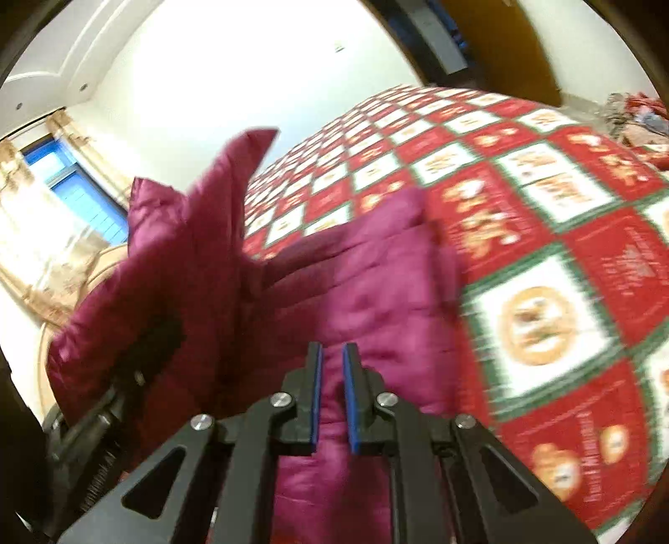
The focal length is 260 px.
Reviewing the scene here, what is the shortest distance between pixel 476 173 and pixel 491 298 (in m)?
0.166

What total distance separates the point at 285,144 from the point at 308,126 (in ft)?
0.831

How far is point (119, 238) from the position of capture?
163.1cm

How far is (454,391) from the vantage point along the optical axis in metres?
0.118

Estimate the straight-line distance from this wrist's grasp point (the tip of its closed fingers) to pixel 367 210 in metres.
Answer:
0.239

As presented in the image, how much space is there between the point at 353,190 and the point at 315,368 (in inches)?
13.96

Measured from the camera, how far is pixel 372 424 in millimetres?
64

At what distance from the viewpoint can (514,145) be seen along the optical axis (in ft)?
0.697

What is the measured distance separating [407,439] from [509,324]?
0.380 ft

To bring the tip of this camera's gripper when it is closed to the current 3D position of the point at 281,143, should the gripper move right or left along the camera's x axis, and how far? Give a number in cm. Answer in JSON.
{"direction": "left", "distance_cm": 39.7}

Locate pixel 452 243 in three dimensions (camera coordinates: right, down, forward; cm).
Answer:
(10.5, -3.5, 19.7)

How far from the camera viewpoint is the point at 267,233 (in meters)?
0.503

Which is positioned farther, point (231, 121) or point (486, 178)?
point (231, 121)

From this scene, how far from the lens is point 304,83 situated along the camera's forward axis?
1.604 meters

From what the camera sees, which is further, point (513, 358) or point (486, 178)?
point (486, 178)

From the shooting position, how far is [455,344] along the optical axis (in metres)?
0.139

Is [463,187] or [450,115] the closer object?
[463,187]

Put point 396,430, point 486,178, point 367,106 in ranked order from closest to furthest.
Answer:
point 396,430 < point 486,178 < point 367,106

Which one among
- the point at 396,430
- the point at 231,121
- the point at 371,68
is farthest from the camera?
the point at 231,121

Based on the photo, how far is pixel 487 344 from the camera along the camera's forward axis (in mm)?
130

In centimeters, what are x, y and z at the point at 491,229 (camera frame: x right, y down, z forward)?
(13.5, -4.6, 17.7)

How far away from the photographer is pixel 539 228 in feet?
0.475

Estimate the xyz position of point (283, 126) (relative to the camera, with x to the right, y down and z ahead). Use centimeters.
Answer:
(-37.4, -133.8, 184.3)

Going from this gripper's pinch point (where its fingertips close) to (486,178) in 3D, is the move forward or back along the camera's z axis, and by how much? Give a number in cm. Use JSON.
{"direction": "forward", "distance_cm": 8.6}

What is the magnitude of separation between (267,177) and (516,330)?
110.8cm

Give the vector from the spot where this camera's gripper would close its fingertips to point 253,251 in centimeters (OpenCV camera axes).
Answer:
(-14.8, -10.4, 36.1)

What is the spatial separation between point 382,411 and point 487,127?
1.323ft
